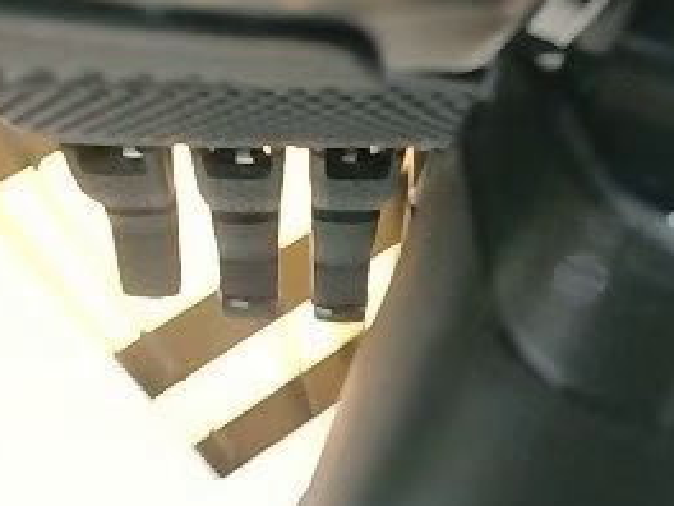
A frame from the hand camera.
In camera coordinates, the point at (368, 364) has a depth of 62 mm.
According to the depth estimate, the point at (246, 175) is 130 mm from the camera.
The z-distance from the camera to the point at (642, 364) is 48 mm.
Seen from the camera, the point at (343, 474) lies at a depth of 62 mm.
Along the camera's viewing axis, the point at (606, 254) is 47 mm out.
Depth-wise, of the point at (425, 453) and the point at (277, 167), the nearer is the point at (425, 453).
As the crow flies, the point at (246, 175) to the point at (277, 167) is 5 mm.
